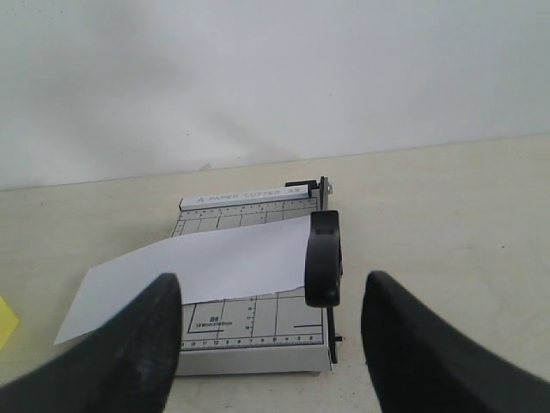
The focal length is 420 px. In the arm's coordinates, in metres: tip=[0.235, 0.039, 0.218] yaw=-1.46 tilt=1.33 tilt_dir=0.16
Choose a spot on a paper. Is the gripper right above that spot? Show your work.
Paper: pixel (254, 260)
Spot straight below the gripper: below the image
Gap right in the image ~ -0.053 m
Gap up in the image ~ 0.235 m
Image right, in the arm's axes = (cos(yaw), sin(yaw)) = (cos(-1.46), sin(-1.46)) = (0.111, -0.994)
Image up, in the arm's axes = (-sin(yaw), cos(yaw)) = (0.994, 0.111)
Move = gap right * image right + gap up * image up = -0.053 * (0.111, -0.994) + 0.235 * (0.994, 0.111) = (0.228, 0.079) m
New position = tip + move = (0.235, 0.039) + (0.228, 0.079) = (0.463, 0.118) m
Distance to move = sqrt(0.228**2 + 0.079**2) = 0.241 m
Lined up (within 0.02 m)? 0.241 >= 0.02, so no
